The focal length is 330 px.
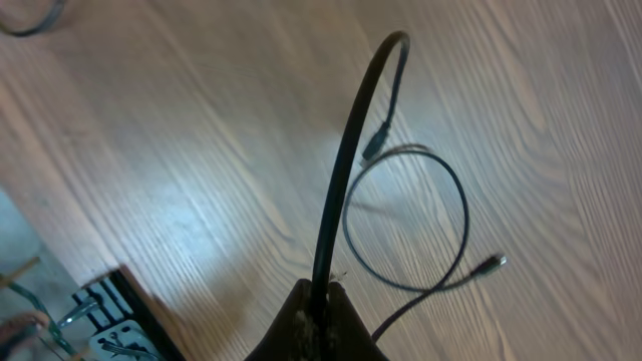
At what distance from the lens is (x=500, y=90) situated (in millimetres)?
318

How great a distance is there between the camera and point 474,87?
318 millimetres

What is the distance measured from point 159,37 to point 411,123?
263 mm

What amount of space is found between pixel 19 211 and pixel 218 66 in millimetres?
289

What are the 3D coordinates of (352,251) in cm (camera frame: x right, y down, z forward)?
(3.4, 7.8, 36.5)

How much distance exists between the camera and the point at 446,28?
12.03 inches

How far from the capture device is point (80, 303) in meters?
0.363

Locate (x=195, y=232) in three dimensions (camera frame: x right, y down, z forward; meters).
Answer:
(-0.143, 0.057, 0.366)

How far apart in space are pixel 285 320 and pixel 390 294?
1.105 feet

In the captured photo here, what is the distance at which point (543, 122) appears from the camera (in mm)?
324

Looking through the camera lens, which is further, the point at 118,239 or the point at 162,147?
the point at 118,239

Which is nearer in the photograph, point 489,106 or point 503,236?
point 489,106

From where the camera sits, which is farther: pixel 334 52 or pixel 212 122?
pixel 212 122

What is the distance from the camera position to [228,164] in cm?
34.6

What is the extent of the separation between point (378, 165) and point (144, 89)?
9.91 inches

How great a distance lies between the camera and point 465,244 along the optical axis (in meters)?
0.358

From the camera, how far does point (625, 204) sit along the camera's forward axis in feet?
1.120
